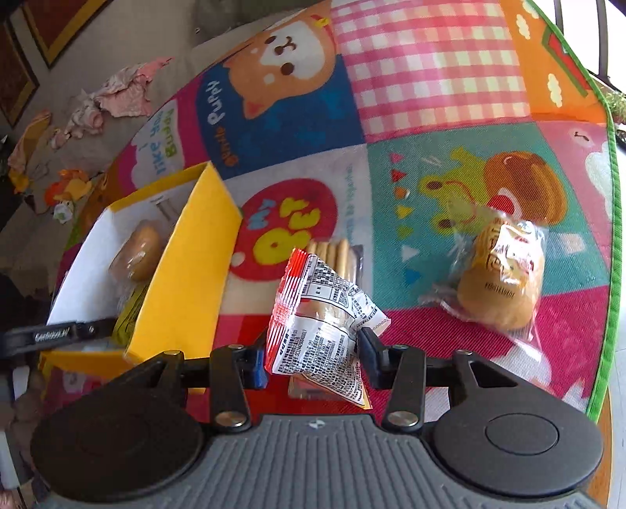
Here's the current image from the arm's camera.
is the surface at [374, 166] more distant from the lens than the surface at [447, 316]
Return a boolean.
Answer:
True
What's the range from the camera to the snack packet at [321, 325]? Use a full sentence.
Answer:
In this image, the depth of the snack packet at [321, 325] is roughly 12.3 cm.
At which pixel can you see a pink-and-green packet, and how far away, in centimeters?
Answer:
The camera can't see the pink-and-green packet from here.
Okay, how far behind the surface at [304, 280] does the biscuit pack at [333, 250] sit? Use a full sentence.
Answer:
The extra depth of the biscuit pack at [333, 250] over the surface at [304, 280] is 7.4 cm.
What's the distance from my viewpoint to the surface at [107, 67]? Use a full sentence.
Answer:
The estimated depth of the surface at [107, 67] from the camera is 90.5 cm.
